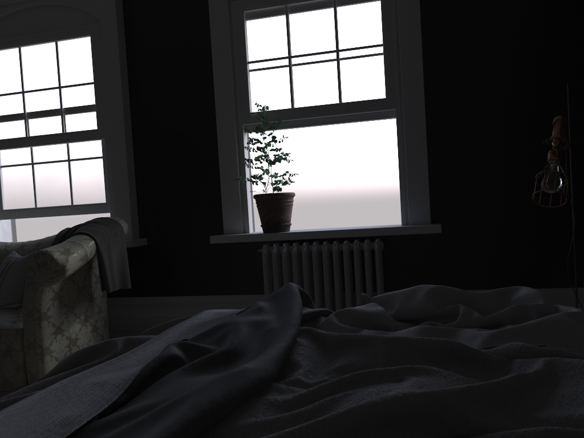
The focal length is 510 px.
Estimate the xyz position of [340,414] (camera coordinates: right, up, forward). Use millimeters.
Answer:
(88, -336, 915)

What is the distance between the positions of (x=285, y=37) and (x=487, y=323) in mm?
3618

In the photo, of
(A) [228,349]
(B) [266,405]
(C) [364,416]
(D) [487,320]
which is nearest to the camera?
(C) [364,416]

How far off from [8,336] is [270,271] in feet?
6.66

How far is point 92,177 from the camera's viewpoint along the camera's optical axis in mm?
5052

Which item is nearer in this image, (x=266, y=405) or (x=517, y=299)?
(x=266, y=405)

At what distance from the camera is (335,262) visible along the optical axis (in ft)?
13.7

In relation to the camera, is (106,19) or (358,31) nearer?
(358,31)

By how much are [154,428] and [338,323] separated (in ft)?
2.83

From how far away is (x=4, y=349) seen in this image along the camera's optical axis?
3442 millimetres

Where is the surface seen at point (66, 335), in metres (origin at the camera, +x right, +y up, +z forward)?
(-1.59, -0.75, 3.56)

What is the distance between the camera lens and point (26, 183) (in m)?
5.23

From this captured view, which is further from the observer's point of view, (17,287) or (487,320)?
(17,287)

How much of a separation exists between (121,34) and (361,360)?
453 centimetres

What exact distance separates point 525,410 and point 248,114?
3914 millimetres

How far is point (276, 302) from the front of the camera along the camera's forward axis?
6.01 feet

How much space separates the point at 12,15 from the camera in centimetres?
509

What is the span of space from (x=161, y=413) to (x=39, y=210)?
190 inches

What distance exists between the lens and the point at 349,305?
4175mm

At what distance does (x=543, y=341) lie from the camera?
51.2 inches

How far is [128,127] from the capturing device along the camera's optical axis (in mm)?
4895

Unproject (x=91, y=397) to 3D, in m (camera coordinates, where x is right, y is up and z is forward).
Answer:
(-0.45, -0.37, 1.12)

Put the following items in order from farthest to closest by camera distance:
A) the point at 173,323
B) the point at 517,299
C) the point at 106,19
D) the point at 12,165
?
1. the point at 12,165
2. the point at 106,19
3. the point at 173,323
4. the point at 517,299
